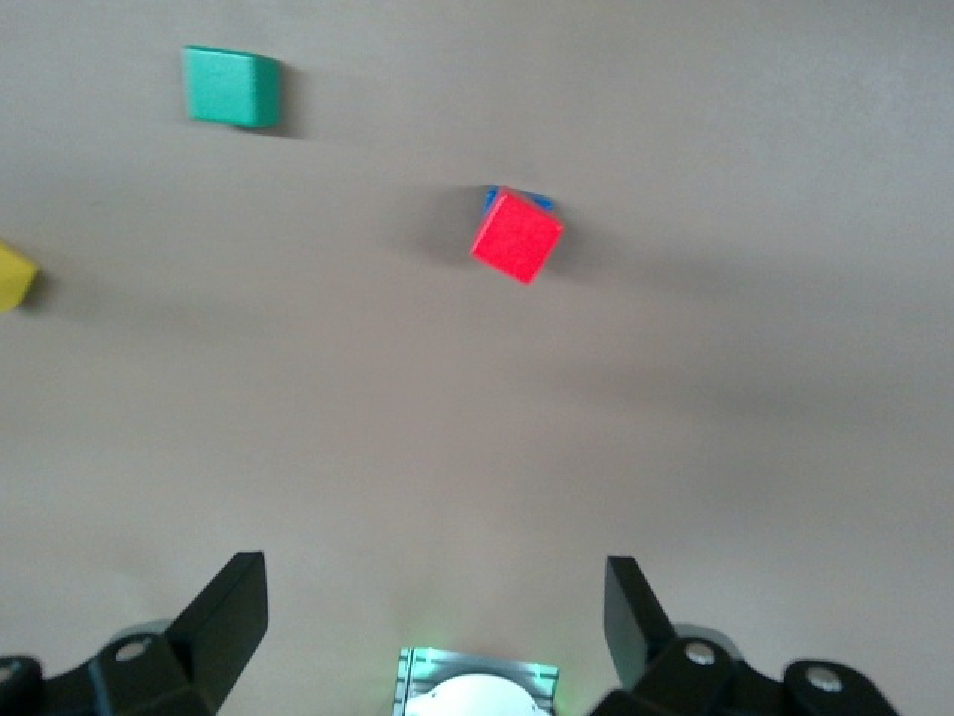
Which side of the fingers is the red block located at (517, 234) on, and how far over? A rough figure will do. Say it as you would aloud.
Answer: Right: four centimetres
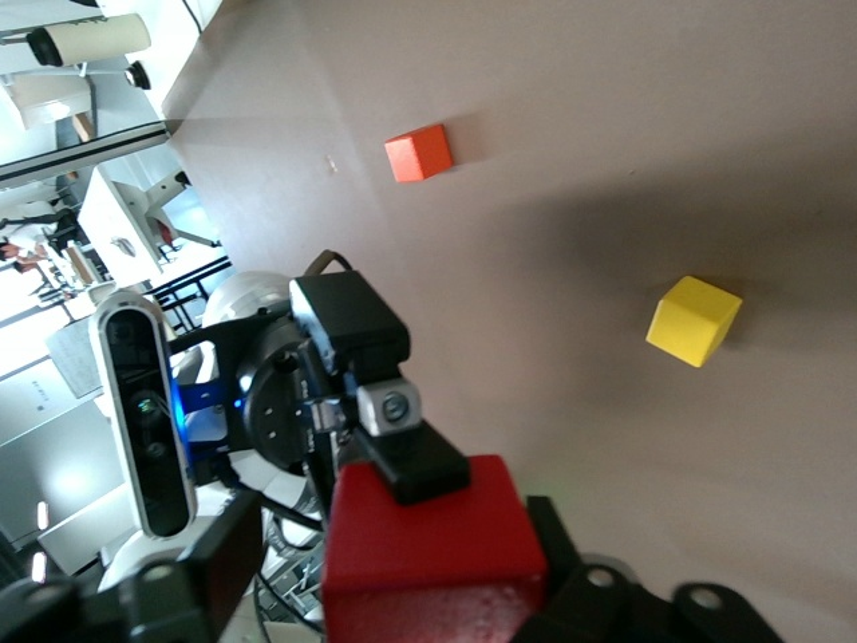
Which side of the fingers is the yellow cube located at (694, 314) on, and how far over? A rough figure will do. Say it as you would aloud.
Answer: Right: twenty-two centimetres
